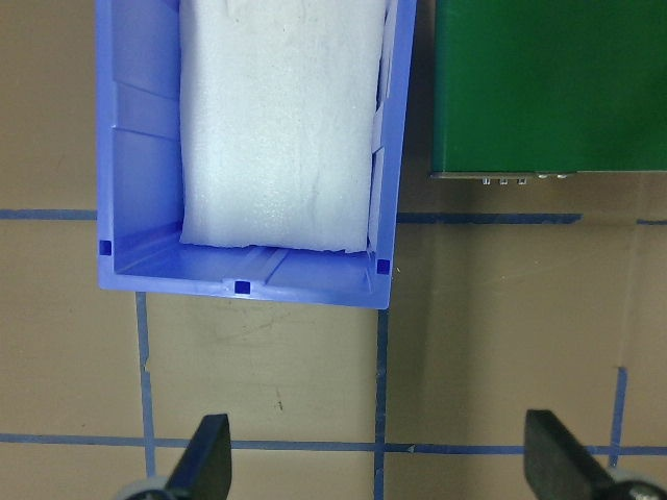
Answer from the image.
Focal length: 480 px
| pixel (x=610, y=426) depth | 49 centimetres |
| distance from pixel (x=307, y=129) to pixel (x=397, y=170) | 13 centimetres |
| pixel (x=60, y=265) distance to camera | 48 centimetres |
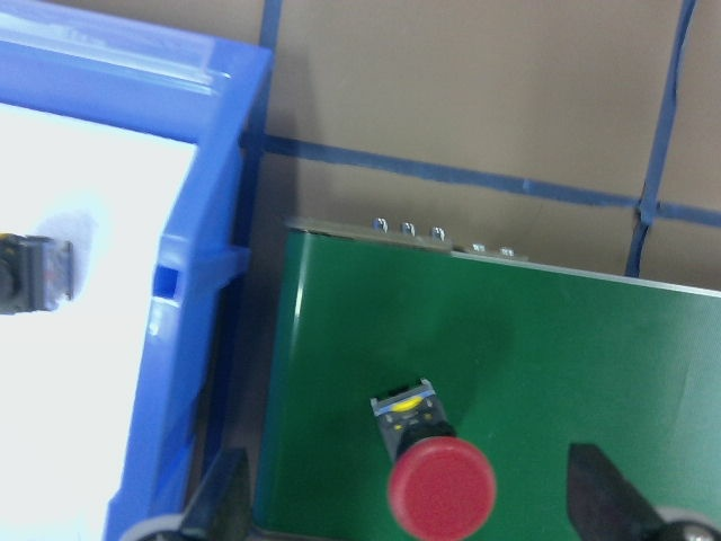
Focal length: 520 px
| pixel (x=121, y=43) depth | 24 centimetres |
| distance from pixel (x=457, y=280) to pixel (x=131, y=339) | 18 centimetres |
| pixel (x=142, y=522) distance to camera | 19 centimetres |
